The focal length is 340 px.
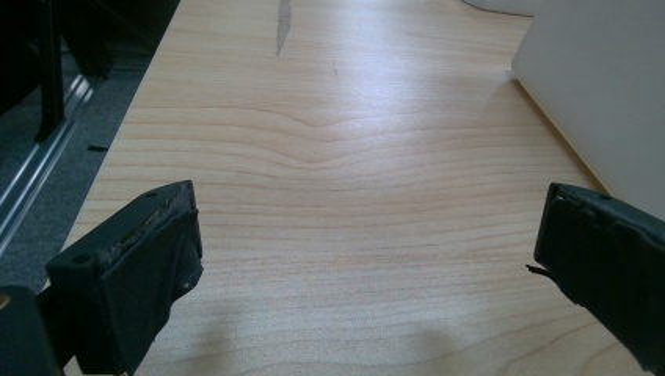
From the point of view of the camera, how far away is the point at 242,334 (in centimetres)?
12.5

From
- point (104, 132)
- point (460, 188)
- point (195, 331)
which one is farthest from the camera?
point (104, 132)

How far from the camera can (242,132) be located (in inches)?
7.59

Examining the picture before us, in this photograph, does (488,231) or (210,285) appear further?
(488,231)

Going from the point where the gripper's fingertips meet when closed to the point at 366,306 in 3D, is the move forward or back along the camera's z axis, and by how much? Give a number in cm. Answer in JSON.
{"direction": "forward", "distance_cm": 2.4}

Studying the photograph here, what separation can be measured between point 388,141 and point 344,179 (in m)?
0.044

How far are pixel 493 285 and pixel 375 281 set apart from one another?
5.4 centimetres

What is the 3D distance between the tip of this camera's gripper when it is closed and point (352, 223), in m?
0.051

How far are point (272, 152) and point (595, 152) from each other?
19.3 centimetres

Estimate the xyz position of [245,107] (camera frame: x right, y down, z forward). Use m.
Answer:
(-0.053, -0.050, 0.208)

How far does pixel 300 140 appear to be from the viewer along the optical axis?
7.69 inches

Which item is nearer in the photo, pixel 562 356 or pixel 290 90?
pixel 562 356

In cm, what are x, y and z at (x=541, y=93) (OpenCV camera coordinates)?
(14.9, -6.8, 24.0)

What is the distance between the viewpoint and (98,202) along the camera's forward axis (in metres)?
0.151

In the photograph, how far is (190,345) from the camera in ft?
0.396

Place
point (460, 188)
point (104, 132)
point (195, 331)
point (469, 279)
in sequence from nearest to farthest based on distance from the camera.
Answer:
1. point (195, 331)
2. point (469, 279)
3. point (460, 188)
4. point (104, 132)

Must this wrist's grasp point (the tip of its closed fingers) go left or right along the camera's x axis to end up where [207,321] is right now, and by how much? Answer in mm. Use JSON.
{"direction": "left", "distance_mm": 56}

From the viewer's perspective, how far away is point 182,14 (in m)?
0.272

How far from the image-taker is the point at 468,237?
0.549ft

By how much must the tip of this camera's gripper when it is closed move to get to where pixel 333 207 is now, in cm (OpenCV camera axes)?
(-0.9, 0.2, 5.4)

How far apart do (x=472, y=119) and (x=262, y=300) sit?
182mm

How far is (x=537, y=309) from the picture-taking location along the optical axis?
0.484 feet

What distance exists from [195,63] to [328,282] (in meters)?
0.179

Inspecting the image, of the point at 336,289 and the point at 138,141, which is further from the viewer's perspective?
the point at 138,141

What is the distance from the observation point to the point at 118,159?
6.66 inches

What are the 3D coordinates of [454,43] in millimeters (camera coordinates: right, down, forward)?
(110, -132, 307)
